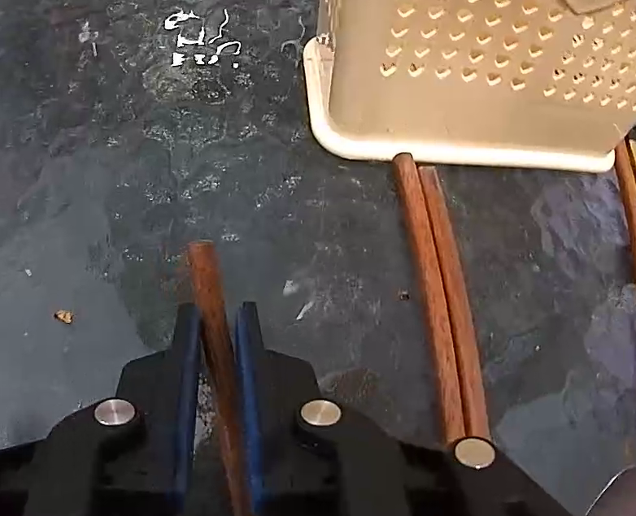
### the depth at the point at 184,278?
138 millimetres.

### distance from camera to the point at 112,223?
142 millimetres.

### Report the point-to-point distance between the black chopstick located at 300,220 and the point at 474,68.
No black chopstick in view.

